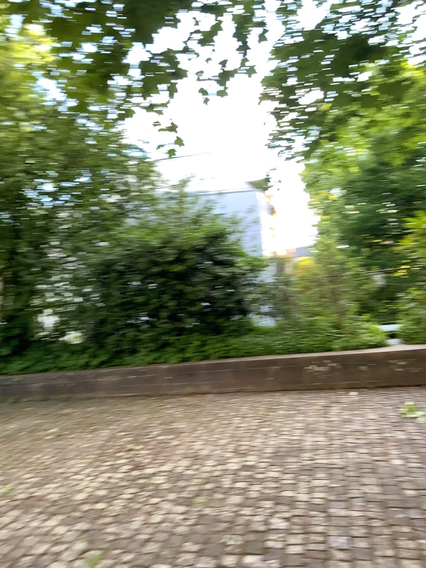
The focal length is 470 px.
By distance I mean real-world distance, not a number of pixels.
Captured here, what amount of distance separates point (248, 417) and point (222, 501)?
70.6 inches

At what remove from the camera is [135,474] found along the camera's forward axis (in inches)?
130

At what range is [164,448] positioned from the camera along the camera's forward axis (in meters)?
3.83

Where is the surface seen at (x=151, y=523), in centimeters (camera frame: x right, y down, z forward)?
(-34, 136, 262)

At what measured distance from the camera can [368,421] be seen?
408 centimetres

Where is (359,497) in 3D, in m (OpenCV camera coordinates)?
(0.85, 1.27, 2.74)

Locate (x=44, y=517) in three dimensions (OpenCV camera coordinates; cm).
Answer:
(-98, 140, 278)

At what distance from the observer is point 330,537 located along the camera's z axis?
2.36 meters

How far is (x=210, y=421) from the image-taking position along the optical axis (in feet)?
14.9

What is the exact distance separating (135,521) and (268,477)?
36.1 inches

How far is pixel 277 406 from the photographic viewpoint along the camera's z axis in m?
4.96

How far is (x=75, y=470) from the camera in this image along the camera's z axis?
3.46 metres

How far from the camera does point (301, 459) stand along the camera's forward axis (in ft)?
11.0

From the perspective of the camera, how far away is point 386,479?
9.58 feet
